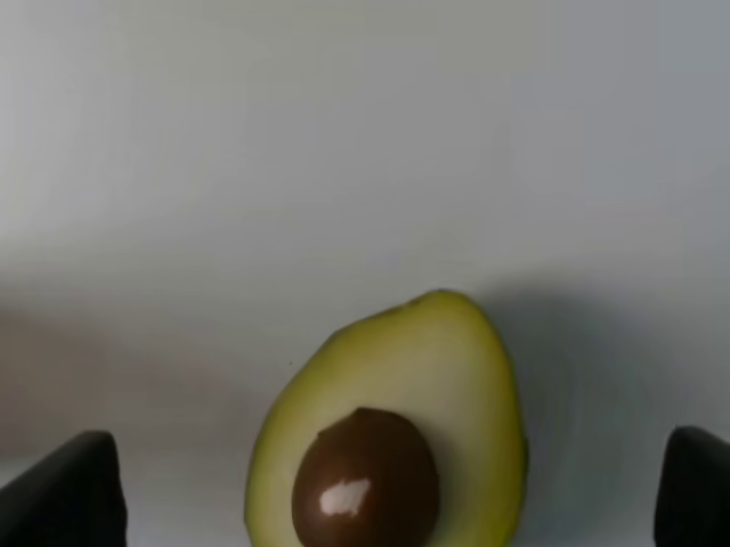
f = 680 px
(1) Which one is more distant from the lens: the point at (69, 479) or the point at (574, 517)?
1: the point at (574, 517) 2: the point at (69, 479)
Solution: 1
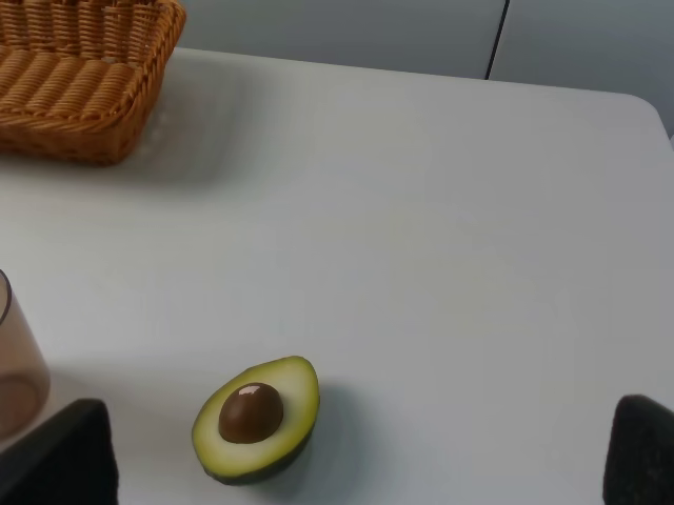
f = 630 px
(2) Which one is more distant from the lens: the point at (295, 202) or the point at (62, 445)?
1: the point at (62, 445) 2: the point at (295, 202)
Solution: 2
